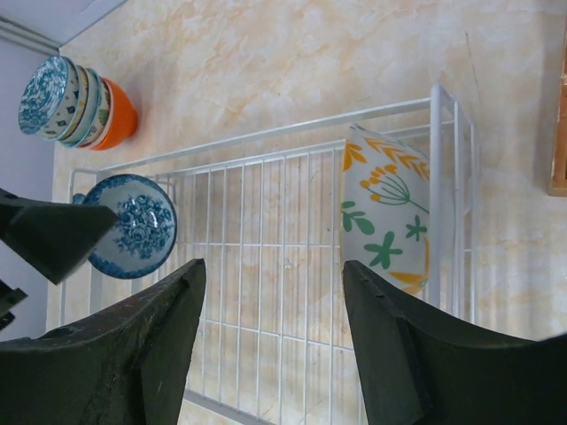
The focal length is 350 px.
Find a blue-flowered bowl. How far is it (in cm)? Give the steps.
Pixel: (138, 243)
Opposite edges: (116, 175), (142, 275)
Size in the image = sqrt((142 - 116)^2 + (275 - 175)^2) = 103 px
Actual size ≈ 11.9 cm
Depth = focal length * actual size / size in the image = 350 * 11.9 / 103 = 40.4 cm
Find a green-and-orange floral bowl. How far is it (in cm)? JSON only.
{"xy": [384, 205], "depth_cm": 16.8}
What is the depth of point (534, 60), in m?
0.252
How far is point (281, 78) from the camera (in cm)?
39.3
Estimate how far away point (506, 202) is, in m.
0.259
